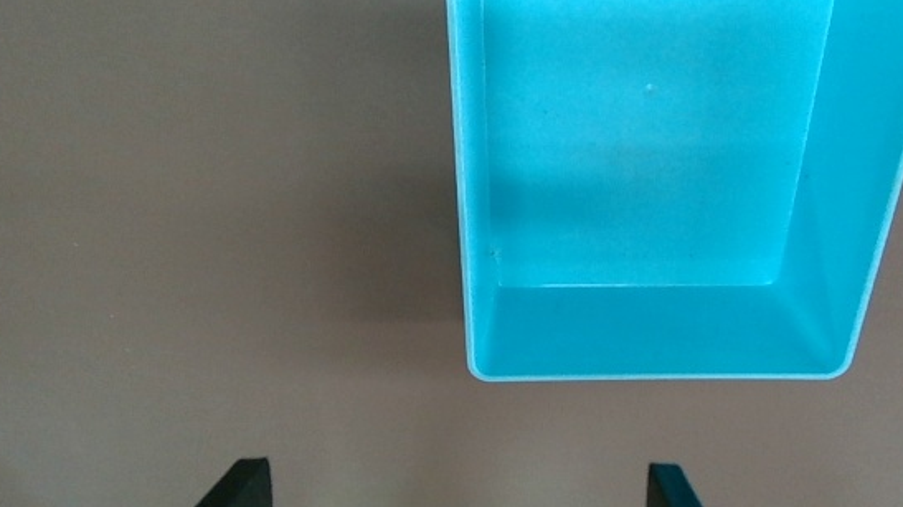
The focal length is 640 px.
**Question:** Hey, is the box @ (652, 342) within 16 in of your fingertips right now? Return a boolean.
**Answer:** true

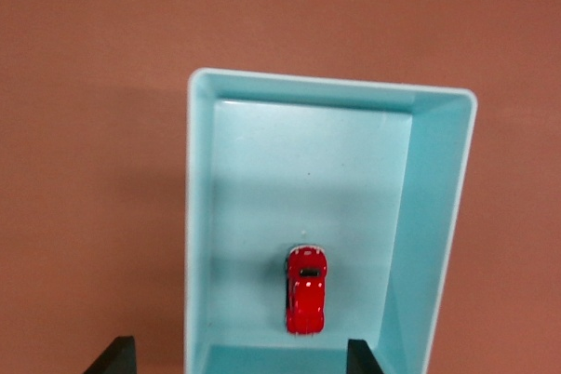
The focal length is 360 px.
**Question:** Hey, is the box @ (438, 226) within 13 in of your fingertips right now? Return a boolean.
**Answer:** true

